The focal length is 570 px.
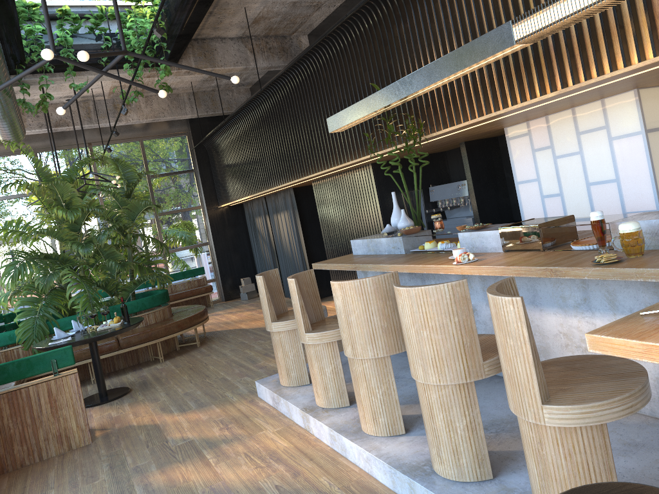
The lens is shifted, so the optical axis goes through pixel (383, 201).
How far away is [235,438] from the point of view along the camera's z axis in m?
4.31

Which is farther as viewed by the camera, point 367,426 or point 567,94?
point 567,94

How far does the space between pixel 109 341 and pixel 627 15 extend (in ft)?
22.1

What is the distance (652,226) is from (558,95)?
4.72ft

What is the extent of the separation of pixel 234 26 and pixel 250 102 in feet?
4.18

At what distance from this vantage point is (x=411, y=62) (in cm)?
539

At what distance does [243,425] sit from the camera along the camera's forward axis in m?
4.55

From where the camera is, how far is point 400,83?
4.54m

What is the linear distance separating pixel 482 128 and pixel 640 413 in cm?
304

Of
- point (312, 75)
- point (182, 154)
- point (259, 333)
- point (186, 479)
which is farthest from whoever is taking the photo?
point (182, 154)

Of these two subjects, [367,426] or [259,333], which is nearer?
[367,426]

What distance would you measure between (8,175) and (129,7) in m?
4.84

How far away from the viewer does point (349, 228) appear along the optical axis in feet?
27.2

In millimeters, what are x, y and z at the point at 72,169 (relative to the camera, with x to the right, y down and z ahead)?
(-4757, -486, 8720)

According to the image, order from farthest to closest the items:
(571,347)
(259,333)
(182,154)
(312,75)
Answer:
(182,154), (259,333), (312,75), (571,347)

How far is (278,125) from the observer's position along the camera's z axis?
8.63 m

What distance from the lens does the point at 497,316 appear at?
2.21 metres

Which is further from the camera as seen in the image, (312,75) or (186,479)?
(312,75)

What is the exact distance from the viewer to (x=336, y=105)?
6879 mm

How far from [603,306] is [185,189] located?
10783 millimetres

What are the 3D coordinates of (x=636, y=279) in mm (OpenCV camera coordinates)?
(1106, 343, 2505)

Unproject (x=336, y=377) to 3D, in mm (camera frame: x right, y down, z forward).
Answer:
(-340, 1260, 4090)

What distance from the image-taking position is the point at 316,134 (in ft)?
24.6
